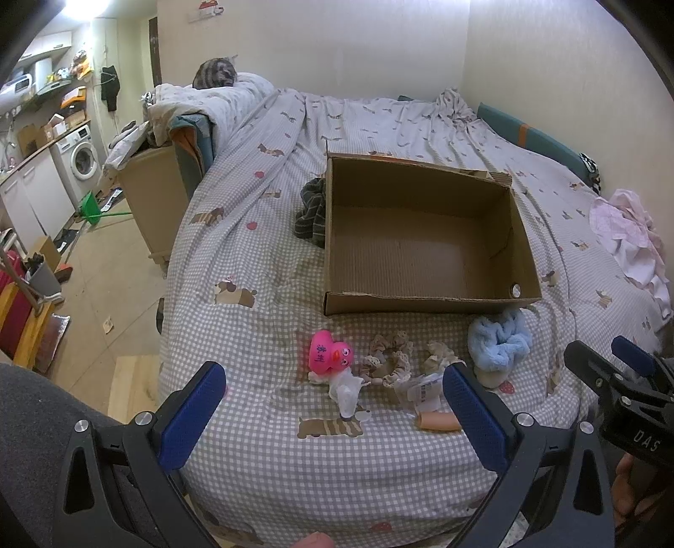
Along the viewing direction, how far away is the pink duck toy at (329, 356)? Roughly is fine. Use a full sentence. In this image, the depth of the pink duck toy at (329, 356) is roughly 24 centimeters.
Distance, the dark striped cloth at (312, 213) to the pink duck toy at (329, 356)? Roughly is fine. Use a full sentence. The dark striped cloth at (312, 213) and the pink duck toy at (329, 356) sit about 25 centimeters from each other.
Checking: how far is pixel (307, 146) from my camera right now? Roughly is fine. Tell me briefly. The image puts pixel (307, 146) at a depth of 75 centimeters.
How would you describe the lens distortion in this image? Strong wide-angle distortion, with curved edges.
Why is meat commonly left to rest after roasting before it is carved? Resting allows the meat to retain more of its juices when it is carved.
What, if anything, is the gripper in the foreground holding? The gripper in the foreground is not holding anything.
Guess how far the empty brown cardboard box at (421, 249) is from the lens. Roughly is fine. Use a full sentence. The empty brown cardboard box at (421, 249) has a depth from the camera of 38 centimeters.
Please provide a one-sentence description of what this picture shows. Open gripper jaws are positioned over a bed with a patterned cover, on which an open cardboard box and several small items rest, while a washing machine is visible in the background on the left.
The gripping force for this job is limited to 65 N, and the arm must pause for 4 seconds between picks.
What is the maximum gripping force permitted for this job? The maximum permitted gripping force is 65 N.
